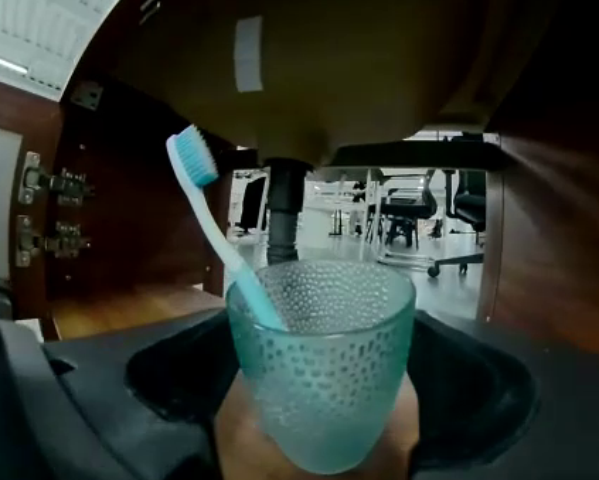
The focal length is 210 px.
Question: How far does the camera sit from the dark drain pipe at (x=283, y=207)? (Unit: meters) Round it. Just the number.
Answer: 0.22

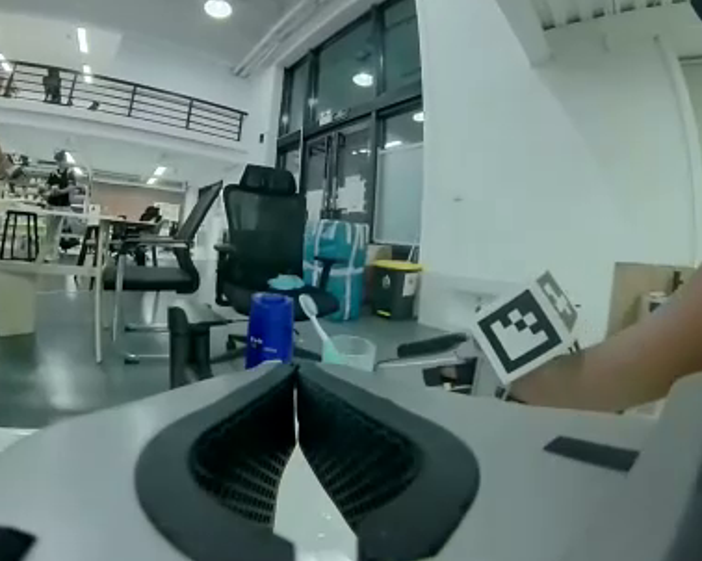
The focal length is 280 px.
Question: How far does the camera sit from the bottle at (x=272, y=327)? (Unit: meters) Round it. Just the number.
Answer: 0.31

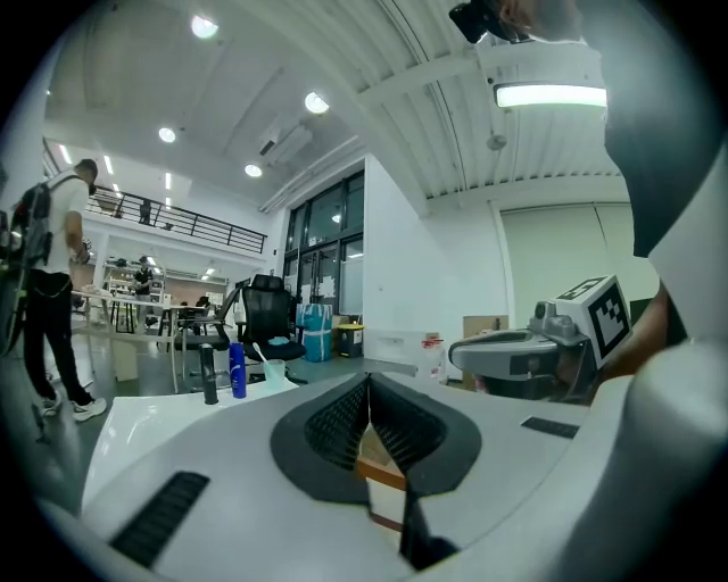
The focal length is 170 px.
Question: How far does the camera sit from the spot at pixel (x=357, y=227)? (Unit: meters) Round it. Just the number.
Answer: 3.76

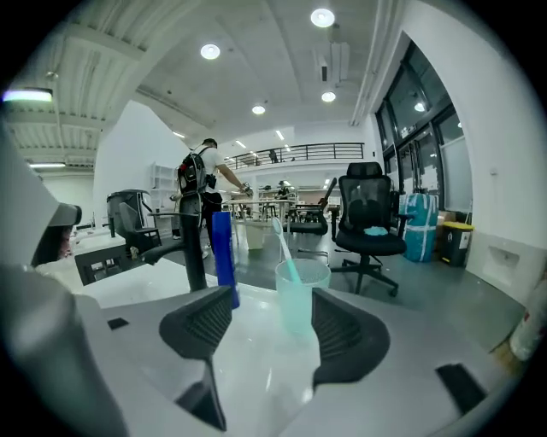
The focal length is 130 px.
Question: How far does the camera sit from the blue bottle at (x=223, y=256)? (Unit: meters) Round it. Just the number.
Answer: 0.19

